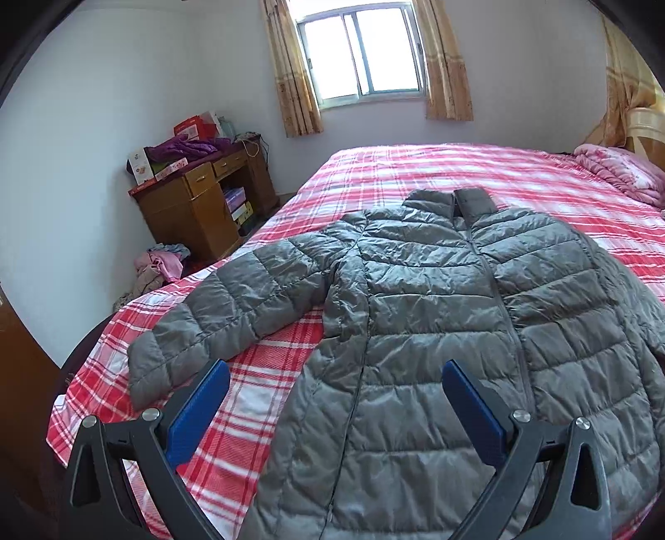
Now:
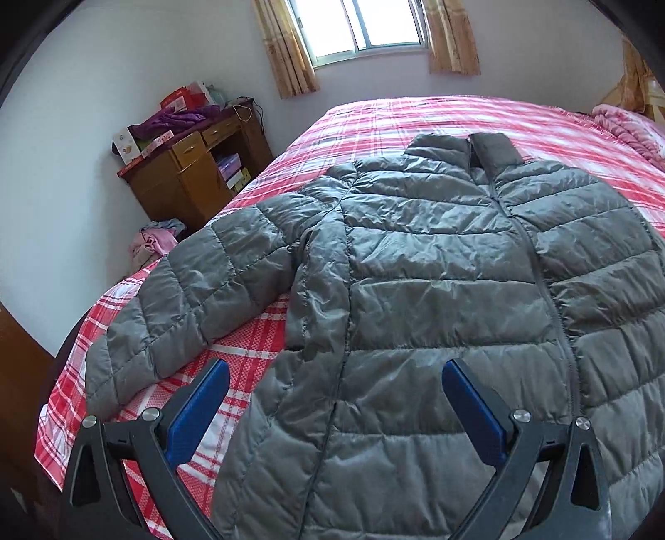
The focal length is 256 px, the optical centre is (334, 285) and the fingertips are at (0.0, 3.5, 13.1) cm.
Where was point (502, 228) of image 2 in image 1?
[471, 262]
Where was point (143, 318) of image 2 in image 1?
[194, 319]
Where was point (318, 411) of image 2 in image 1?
[352, 373]
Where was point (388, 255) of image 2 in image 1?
[392, 279]
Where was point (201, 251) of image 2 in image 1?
[247, 271]
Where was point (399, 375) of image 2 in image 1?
[403, 348]
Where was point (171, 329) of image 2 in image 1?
[227, 327]
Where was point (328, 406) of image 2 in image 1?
[358, 369]
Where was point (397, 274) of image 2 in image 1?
[399, 291]
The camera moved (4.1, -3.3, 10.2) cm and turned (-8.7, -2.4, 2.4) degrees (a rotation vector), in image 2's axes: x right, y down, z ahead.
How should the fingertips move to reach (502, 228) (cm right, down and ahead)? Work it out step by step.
In image 1: (471, 262)
Lens distortion: too large to triangulate
Estimated depth ≈ 21.0 cm
Right of the camera ≈ 16.6 cm
Down from the camera ≈ -5.7 cm
Offset = (right, down, depth) − fingertips = (16.6, -5.7, 21.0) − (0.0, 3.5, 13.1) = (16.6, -9.2, 7.9) cm
Between the fingers? no
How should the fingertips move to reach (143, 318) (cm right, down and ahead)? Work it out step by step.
In image 1: (194, 319)
Lens distortion: too large to triangulate
Estimated depth ≈ 23.4 cm
Right of the camera ≈ -22.2 cm
Down from the camera ≈ 3.9 cm
Offset = (right, down, depth) − fingertips = (-22.2, 3.9, 23.4) − (0.0, 3.5, 13.1) = (-22.2, 0.4, 10.3) cm
Between the fingers? no
